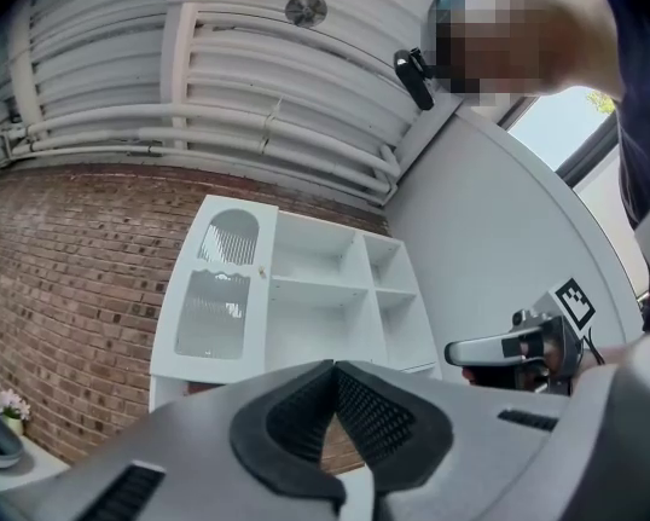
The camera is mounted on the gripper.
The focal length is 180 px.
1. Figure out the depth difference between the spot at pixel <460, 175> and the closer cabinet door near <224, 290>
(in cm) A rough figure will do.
47 cm
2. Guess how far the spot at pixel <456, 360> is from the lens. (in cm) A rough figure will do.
15 cm
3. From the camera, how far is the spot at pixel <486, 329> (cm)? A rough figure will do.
71 cm
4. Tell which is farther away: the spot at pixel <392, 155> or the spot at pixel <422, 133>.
The spot at pixel <392, 155>
